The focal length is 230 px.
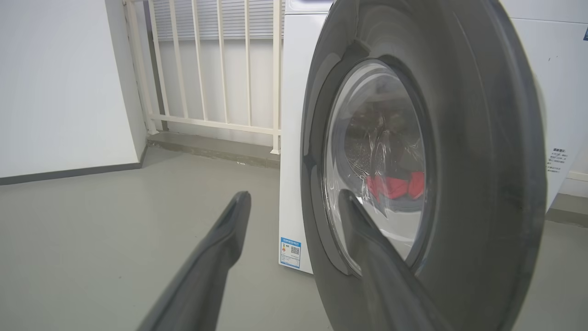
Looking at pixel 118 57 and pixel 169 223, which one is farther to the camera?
pixel 118 57

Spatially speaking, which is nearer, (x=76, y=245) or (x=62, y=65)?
(x=76, y=245)

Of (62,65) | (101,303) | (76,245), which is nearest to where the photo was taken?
(101,303)

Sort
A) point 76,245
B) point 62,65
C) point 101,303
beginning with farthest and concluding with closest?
point 62,65 → point 76,245 → point 101,303

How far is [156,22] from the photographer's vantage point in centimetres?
129.9

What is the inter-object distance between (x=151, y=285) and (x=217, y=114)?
103.5 centimetres

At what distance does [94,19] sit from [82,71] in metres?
0.274

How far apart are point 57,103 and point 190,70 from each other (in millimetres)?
728

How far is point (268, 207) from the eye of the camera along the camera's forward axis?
1031 mm

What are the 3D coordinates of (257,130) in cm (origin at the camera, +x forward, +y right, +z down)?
(137.2, -21.6, -18.6)

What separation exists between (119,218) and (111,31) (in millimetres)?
997

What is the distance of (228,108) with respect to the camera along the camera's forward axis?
1.389 m

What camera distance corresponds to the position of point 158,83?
4.845 feet

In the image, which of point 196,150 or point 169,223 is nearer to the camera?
point 169,223

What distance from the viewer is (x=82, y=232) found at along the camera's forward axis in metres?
0.846

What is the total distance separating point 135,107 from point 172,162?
16.85 inches

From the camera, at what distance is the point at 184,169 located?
1356mm

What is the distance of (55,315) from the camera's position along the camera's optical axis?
1.760ft

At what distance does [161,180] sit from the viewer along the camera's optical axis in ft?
4.086

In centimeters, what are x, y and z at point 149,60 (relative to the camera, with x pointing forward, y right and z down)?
(141.7, -93.2, -65.2)

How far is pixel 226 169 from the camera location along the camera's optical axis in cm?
136.3

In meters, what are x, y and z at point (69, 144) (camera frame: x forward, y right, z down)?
(1.237, -1.293, -0.101)

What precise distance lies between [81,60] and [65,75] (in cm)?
11.6
